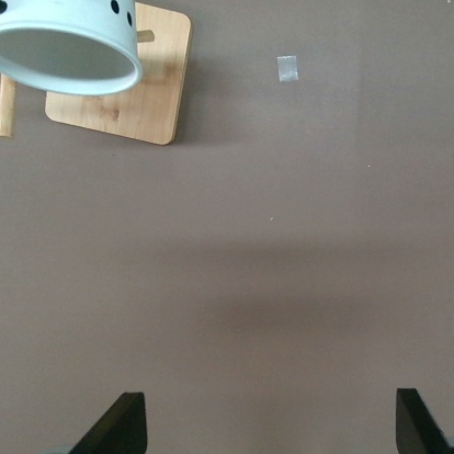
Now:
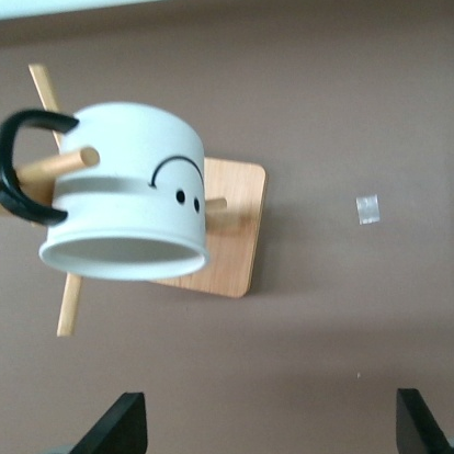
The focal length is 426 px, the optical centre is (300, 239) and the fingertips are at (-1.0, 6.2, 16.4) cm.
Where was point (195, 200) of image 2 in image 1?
[128, 13]
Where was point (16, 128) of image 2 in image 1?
out of view
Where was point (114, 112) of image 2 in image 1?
out of view
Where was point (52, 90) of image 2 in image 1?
out of view
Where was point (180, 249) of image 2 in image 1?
[113, 58]
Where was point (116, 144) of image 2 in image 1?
out of view
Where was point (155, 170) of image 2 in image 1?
out of view
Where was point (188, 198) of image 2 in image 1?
[122, 10]
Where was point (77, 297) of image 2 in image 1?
[13, 105]
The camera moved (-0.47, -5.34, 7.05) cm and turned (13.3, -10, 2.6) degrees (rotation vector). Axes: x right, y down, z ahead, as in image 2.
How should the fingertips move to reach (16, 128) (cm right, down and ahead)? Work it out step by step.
Match in image 1: out of view, so can't triangulate
Estimated depth ≈ 21.5 cm
Right of the camera ≈ -14.5 cm
Down from the camera ≈ -5.7 cm
Offset = (right, down, depth) - fingertips = (-14.5, -5.7, 21.5) - (-1.0, 6.2, 16.4) = (-13.5, -11.9, 5.1) cm
Is that point where the fingertips would close? no
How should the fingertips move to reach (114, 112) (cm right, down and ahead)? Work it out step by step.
Match in image 1: out of view, so can't triangulate
Estimated depth ≈ 24.2 cm
Right of the camera ≈ -10.7 cm
Down from the camera ≈ -7.3 cm
Offset = (right, down, depth) - fingertips = (-10.7, -7.3, 24.2) - (-1.0, 6.2, 16.4) = (-9.7, -13.5, 7.8) cm
Is that point where the fingertips would close? no
